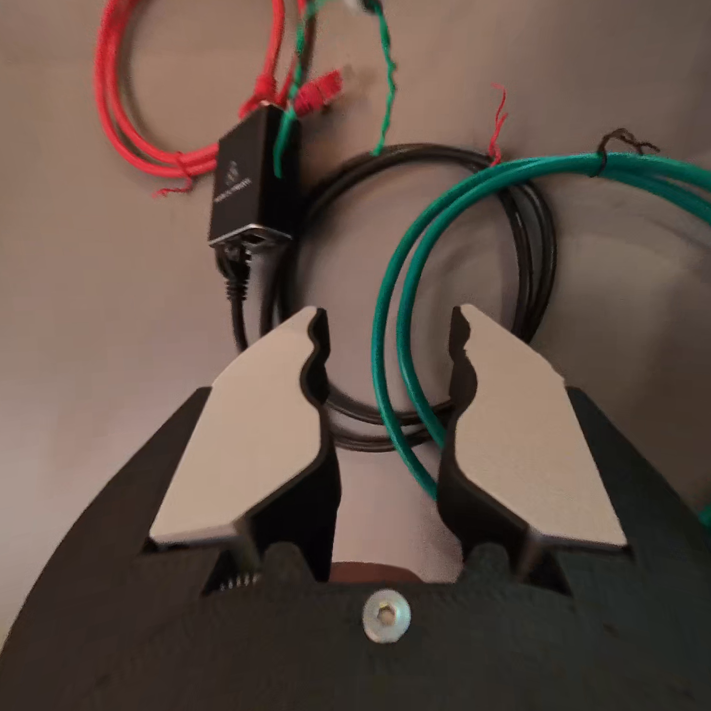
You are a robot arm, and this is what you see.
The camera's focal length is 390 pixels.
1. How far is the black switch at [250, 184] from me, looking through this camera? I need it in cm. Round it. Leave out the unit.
18
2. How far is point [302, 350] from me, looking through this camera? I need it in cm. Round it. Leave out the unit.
10
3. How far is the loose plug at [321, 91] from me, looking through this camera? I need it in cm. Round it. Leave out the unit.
20
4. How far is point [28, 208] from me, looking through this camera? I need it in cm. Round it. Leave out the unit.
29
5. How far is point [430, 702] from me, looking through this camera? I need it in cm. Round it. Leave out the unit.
4
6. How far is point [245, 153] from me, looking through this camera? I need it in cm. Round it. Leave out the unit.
18
